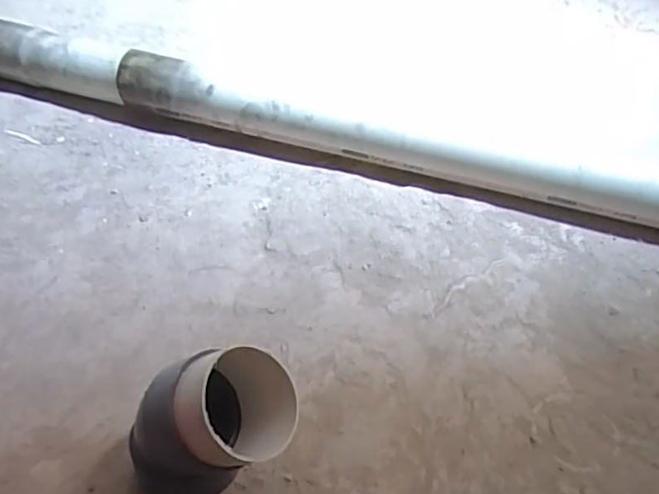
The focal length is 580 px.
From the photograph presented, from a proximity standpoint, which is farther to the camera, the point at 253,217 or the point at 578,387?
the point at 253,217

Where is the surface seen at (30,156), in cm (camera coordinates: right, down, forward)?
(-45.0, -13.3, 90.5)

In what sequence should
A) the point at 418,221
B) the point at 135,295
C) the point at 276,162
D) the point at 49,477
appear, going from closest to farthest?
the point at 49,477 → the point at 135,295 → the point at 418,221 → the point at 276,162

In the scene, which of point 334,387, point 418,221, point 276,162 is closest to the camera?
point 334,387

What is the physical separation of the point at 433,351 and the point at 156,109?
0.611 meters

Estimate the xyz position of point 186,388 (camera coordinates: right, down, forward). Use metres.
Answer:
(-0.105, 0.105, 0.425)

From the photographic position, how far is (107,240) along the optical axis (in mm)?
794

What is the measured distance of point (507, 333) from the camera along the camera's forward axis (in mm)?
682

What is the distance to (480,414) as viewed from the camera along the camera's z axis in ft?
1.955

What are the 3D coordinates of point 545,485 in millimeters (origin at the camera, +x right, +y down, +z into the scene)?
(209, 230, 536)

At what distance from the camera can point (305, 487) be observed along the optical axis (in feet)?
1.729

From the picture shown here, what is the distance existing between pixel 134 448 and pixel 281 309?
24.7 centimetres

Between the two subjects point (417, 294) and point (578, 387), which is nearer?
point (578, 387)

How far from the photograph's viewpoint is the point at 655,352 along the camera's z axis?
678mm

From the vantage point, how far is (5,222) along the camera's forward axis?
0.796 m

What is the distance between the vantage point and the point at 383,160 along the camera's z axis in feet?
2.937

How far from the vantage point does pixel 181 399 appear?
1.394 feet

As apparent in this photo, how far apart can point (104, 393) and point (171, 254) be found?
0.225 metres

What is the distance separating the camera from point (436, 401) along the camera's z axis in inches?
23.73

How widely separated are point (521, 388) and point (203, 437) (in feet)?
1.211

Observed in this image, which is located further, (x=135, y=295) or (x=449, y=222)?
(x=449, y=222)

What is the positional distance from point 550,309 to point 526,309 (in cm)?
3.2
